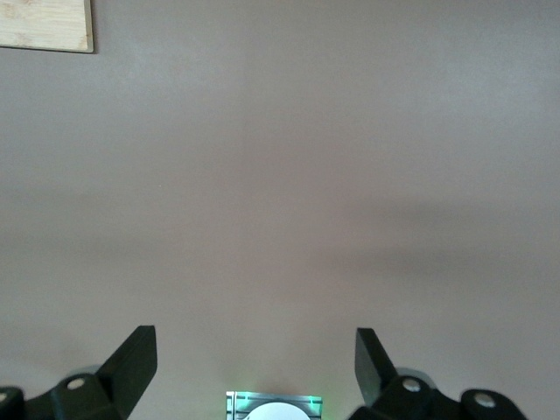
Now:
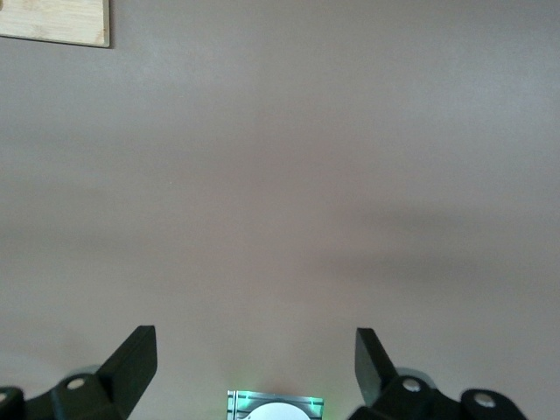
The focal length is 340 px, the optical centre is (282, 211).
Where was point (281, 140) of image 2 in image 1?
[269, 139]
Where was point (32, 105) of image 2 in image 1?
[19, 113]
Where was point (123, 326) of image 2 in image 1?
[120, 331]
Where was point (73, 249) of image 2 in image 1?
[66, 256]
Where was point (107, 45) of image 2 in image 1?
[90, 51]
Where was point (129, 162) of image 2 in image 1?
[118, 167]
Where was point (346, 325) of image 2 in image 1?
[346, 324]
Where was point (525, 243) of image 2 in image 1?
[518, 235]
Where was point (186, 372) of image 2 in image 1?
[184, 374]
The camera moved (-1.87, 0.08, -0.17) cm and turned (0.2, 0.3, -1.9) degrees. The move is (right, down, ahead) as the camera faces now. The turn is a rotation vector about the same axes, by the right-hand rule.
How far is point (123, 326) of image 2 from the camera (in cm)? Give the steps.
Match in image 1: (120, 331)
Lens distortion: small
With the camera's turn undone = (120, 331) rotated by (-0.2, -0.3, 1.9) degrees = (114, 327)
Disparity in x = 114 − 123 = -9 px, too small to triangulate
Depth by eye ≈ 64.6 cm
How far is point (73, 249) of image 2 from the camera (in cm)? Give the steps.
Match in image 1: (66, 256)
Lens distortion: small
With the camera's turn undone = (66, 256) rotated by (-0.2, -0.3, 1.9) degrees = (62, 250)
Disparity in x = 62 − 73 = -11 px
Pixels from centre = 62 − 282 = -220 px
Depth = (focal length × move right − pixels from centre × move ahead) ÷ disparity = (340 × (-1.87) − (-220) × (-0.17)) ÷ (-11) = (-635.8 − 37.4) ÷ (-11) = -673.2 ÷ (-11) = 61.2 cm
